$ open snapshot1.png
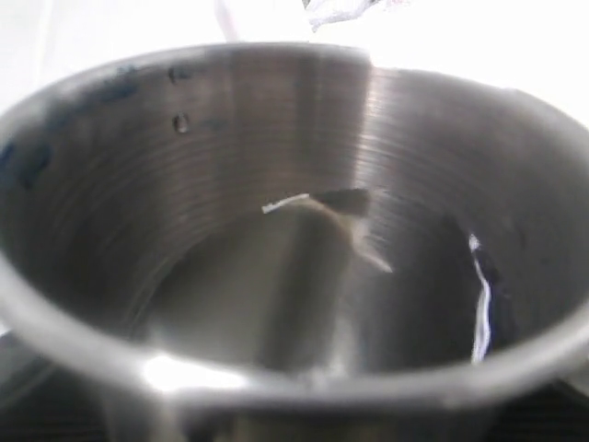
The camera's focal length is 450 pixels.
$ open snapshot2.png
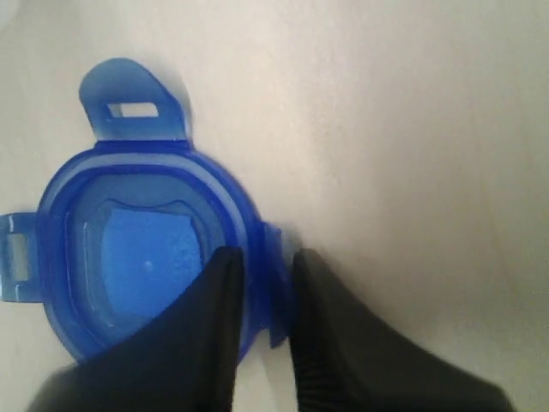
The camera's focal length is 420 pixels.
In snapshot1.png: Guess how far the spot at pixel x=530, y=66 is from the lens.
519 mm.
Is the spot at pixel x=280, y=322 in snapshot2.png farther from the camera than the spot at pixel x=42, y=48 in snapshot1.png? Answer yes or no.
No.
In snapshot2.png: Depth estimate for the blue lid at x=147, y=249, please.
126 mm.
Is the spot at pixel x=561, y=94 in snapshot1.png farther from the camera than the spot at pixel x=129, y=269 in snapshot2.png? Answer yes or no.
Yes.
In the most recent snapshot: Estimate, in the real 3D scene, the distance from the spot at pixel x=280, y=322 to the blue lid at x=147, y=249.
45 mm.
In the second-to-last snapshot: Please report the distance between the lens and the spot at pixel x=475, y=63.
560 mm.
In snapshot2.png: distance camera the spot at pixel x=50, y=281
134 mm.
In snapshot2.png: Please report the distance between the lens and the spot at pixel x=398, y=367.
66 mm.
